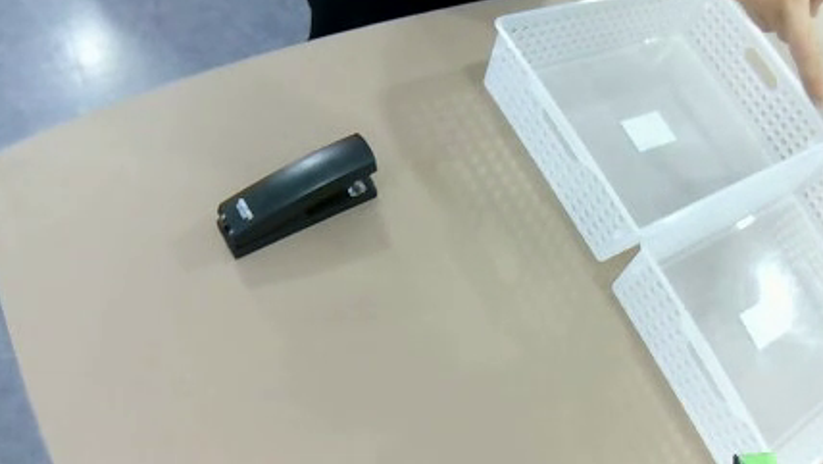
Input: From where this photo was taken, how far away is the black stapler located at <325, 181>?
Output: 46.7 cm
Input: how long the black stapler located at <325, 181> is?
Output: 11.6 cm
